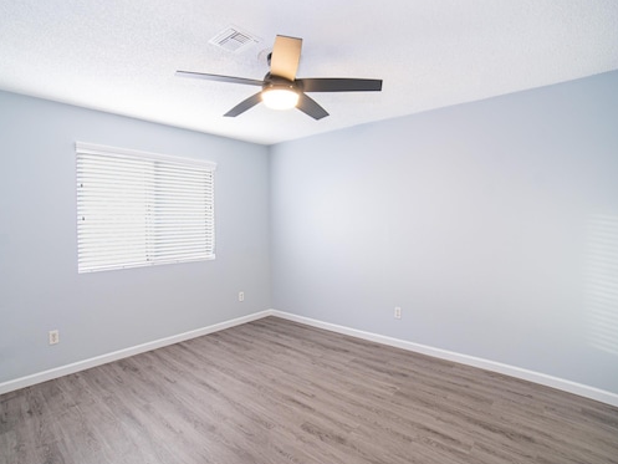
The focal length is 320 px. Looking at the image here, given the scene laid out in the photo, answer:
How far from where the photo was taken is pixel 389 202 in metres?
3.74

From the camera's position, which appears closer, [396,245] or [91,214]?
[91,214]

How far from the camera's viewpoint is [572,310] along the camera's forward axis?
9.05 ft

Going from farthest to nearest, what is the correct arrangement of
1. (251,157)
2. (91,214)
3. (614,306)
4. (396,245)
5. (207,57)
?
(251,157)
(396,245)
(91,214)
(614,306)
(207,57)

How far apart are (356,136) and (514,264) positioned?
2.21 m

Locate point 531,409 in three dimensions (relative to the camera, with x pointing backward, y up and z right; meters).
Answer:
(-2.50, -1.35, 1.68)

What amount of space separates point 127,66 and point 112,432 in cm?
262

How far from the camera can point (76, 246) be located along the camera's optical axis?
2996 millimetres

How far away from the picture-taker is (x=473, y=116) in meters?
3.19

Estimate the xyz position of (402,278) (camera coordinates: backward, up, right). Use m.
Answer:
(-3.67, -0.52, 1.05)

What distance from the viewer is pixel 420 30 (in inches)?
77.7

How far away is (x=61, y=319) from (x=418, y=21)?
3.78m

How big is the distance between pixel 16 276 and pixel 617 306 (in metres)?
4.96

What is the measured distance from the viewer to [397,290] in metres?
3.71

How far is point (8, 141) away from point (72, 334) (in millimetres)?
1845

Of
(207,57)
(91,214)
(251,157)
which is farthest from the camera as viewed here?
(251,157)

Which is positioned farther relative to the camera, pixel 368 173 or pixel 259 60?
pixel 368 173

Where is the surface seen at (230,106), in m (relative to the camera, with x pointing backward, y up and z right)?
(-3.12, 1.26, -0.79)

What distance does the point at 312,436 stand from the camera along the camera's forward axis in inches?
84.8

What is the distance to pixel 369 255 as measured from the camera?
154 inches

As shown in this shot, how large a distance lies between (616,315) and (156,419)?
360 centimetres

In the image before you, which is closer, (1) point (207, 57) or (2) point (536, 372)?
(1) point (207, 57)

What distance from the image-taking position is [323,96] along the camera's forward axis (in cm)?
297
